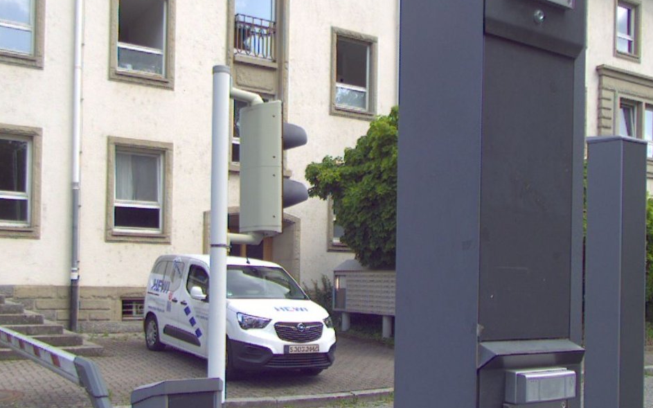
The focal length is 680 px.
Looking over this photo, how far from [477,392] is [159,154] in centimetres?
929

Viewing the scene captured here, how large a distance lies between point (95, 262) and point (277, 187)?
41.5 ft

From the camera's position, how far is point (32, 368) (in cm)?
941

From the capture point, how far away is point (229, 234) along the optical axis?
3.02 metres

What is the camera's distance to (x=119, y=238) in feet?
49.2

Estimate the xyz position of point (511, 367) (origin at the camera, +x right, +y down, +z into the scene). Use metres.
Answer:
(3.18, 2.72, 11.87)

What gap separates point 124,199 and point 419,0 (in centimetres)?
1480

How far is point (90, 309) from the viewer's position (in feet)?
47.6

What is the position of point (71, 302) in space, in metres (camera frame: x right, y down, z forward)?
(-5.49, 2.02, 14.20)

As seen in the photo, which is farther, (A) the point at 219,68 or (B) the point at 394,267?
(A) the point at 219,68

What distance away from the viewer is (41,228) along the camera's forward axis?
14128 mm

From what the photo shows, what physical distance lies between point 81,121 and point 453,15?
14.7 metres

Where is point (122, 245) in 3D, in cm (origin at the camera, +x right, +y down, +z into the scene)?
(-461, 91, 1509)

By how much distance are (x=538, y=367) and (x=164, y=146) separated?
9.30 meters

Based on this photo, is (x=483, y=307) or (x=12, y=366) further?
(x=483, y=307)

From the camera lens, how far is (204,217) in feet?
9.43

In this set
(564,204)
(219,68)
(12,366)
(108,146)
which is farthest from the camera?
(108,146)

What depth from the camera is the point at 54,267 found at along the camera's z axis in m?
14.2

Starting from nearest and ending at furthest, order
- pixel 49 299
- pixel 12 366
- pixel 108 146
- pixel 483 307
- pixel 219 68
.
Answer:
pixel 219 68 → pixel 12 366 → pixel 49 299 → pixel 108 146 → pixel 483 307

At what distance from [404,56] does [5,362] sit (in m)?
10.1

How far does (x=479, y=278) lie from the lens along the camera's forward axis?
58.3ft

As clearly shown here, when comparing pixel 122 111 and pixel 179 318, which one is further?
pixel 122 111

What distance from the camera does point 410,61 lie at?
1346 millimetres
